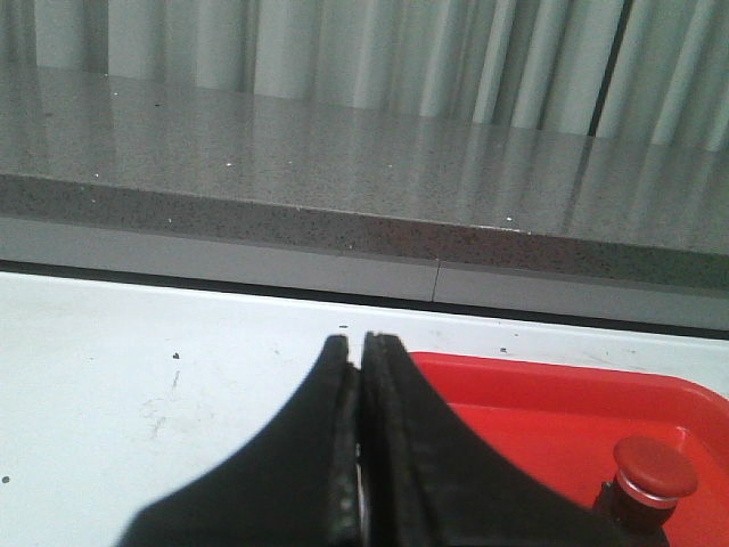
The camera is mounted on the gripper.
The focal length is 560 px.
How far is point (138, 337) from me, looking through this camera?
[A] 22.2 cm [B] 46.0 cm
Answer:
[B]
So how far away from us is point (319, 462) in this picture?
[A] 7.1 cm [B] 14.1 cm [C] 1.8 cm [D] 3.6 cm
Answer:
[A]
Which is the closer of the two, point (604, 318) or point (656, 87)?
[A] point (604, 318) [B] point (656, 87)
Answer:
[A]
